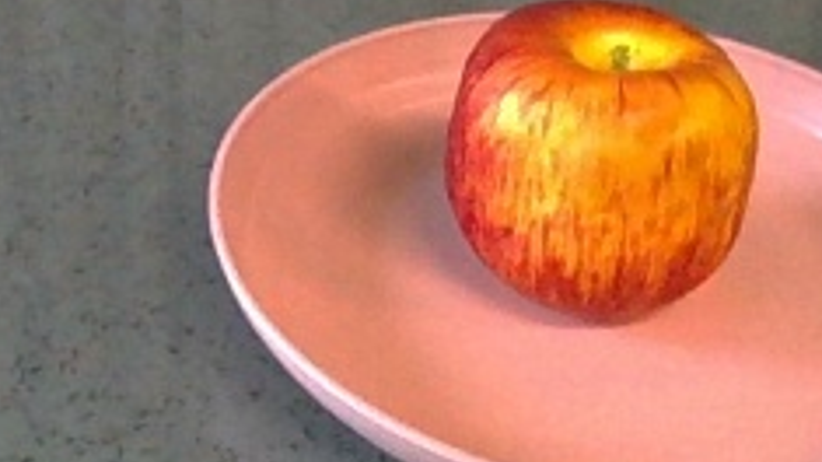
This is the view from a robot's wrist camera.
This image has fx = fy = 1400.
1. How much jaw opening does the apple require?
About 6.7 centimeters.
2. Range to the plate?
About 30.9 centimeters.
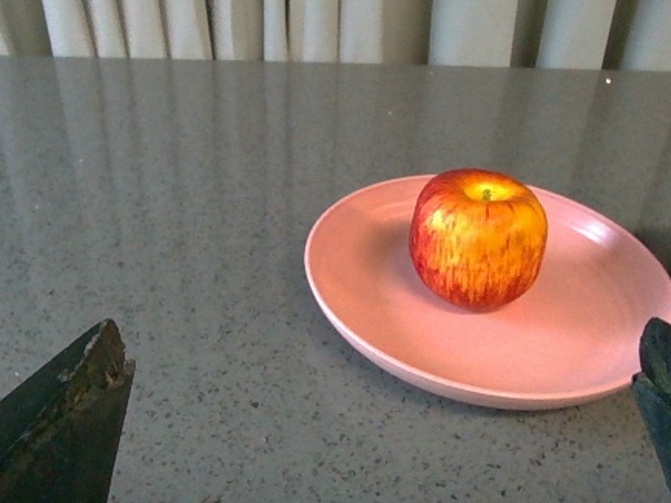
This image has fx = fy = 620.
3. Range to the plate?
About 31.6 centimeters.
